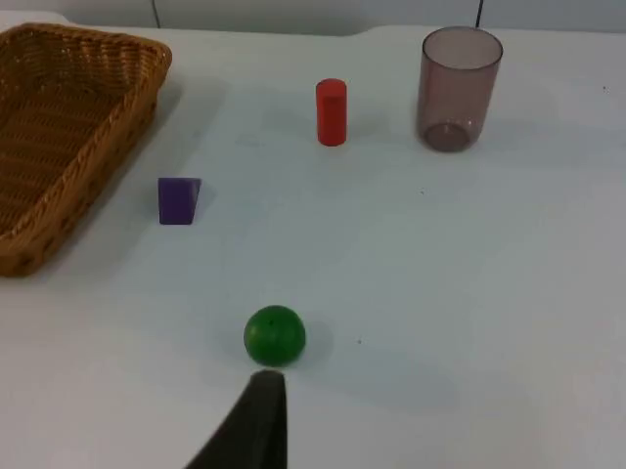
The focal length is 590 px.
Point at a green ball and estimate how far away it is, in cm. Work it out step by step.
Position in the image: (275, 335)
Edge pixels: (244, 336), (306, 336)
Apparent size = 306 − 244 = 62 px
True size ≈ 4.4 cm
Depth = focal length × true size / apparent size = 590 × 4.4 / 62 = 41.9 cm
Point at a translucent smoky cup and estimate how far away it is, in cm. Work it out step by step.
Position in the image: (459, 88)
Edge pixels: (453, 152), (464, 27)
Apparent size = √((464 − 453)² + (152 − 27)²) = 125 px
True size ≈ 11.3 cm
Depth = focal length × true size / apparent size = 590 × 11.3 / 125 = 53.3 cm
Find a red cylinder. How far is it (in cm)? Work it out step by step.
Position in the image: (332, 111)
Edge pixels: (332, 78), (332, 146)
Apparent size = 146 − 78 = 68 px
True size ≈ 6.4 cm
Depth = focal length × true size / apparent size = 590 × 6.4 / 68 = 55.5 cm
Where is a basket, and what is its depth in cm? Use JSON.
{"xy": [68, 137], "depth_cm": 60.1}
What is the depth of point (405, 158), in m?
0.572
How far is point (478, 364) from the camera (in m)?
0.431
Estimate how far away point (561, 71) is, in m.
0.649
